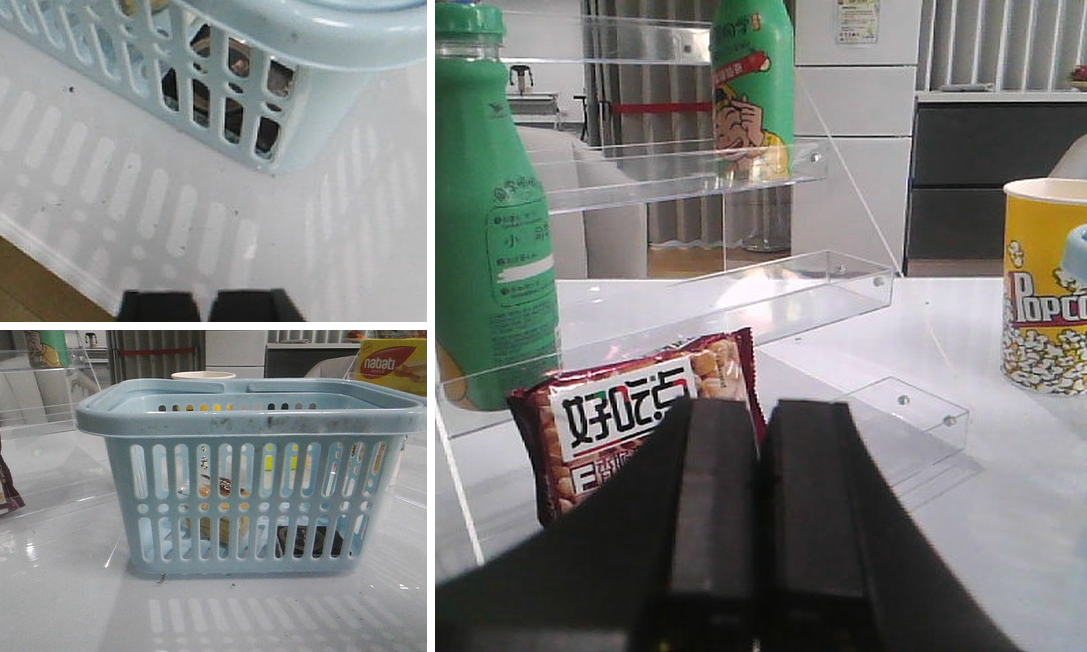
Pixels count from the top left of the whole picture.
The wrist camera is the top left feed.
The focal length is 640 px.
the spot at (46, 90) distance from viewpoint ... 39 cm
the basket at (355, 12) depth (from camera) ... 19 cm
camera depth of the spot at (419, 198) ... 38 cm
